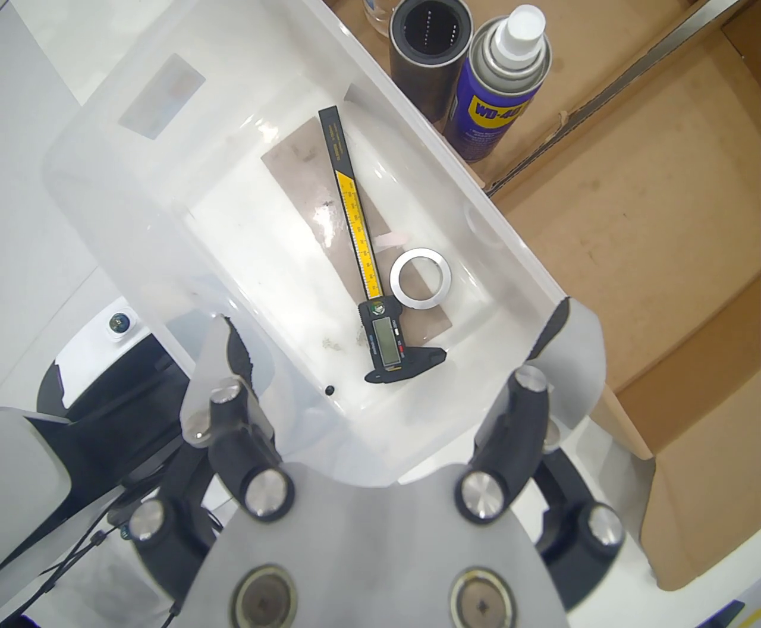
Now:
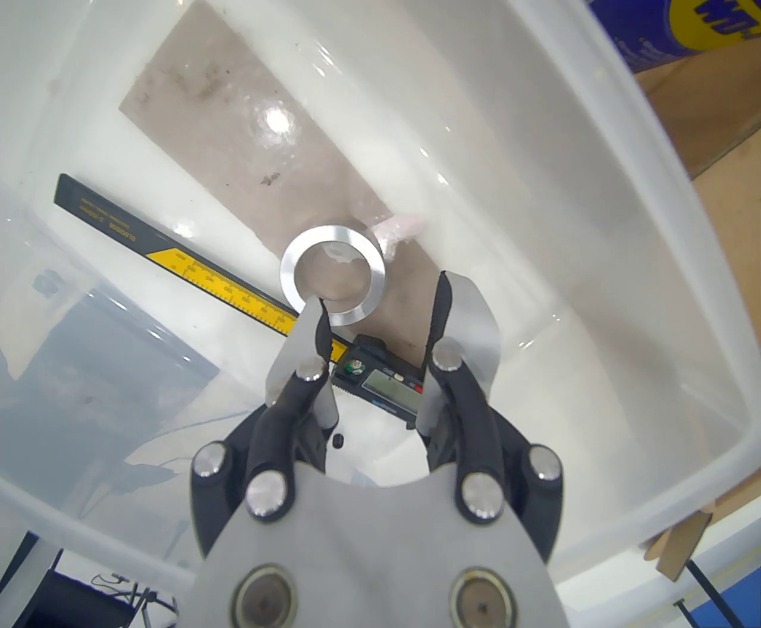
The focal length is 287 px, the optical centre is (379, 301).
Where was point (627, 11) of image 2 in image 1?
[457, 120]
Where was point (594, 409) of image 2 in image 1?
hidden
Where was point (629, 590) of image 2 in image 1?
out of view
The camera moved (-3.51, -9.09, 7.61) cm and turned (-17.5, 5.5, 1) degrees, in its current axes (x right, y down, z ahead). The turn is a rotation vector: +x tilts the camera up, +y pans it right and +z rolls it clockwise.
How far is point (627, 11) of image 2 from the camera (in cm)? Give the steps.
Same point in image 1: (457, 120)
Lens distortion: too large to triangulate
Estimated depth ≈ 6.7 cm
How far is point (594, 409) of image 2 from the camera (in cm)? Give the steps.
Same point in image 1: hidden, so can't triangulate
Estimated depth ≈ 18.9 cm
